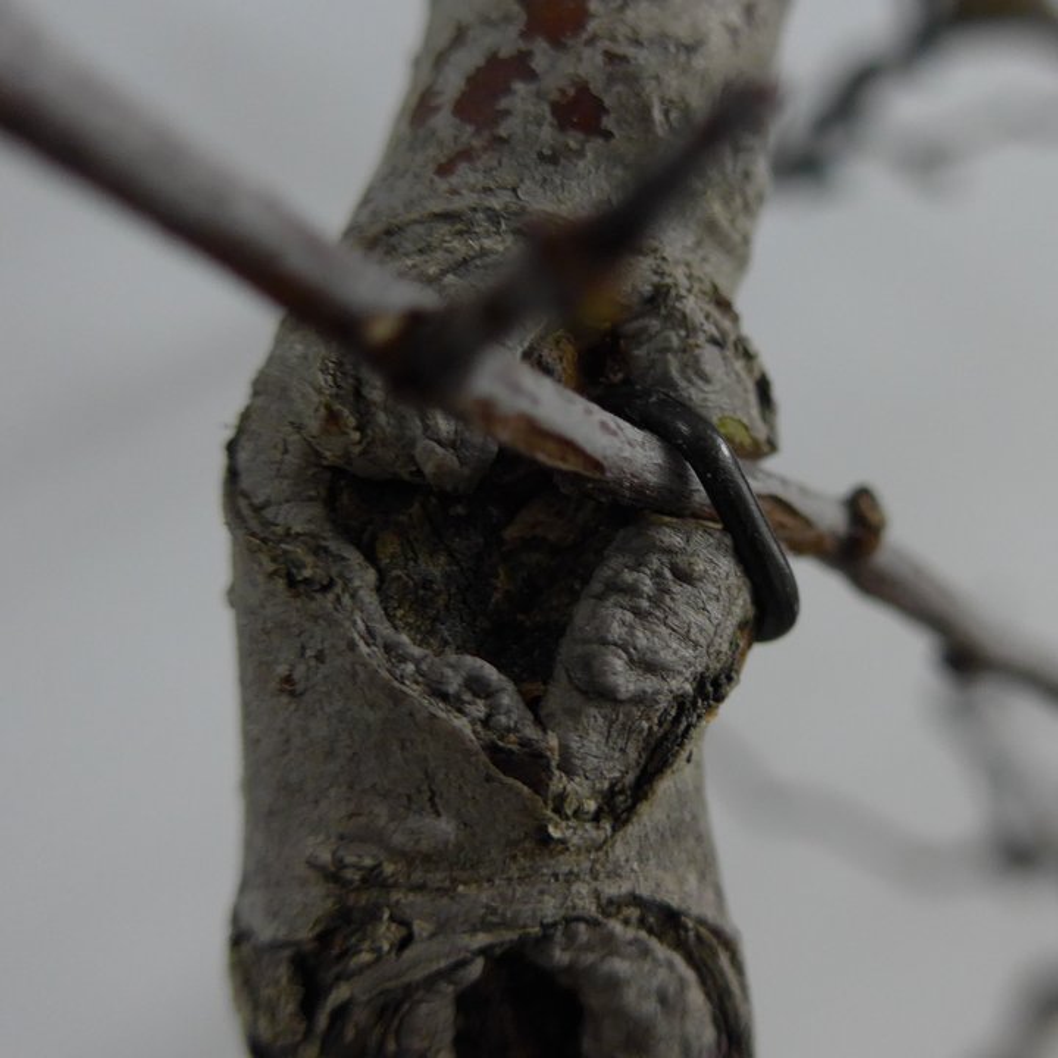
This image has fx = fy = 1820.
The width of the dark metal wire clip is 0.2 cm.
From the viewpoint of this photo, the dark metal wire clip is 9.5 cm away.
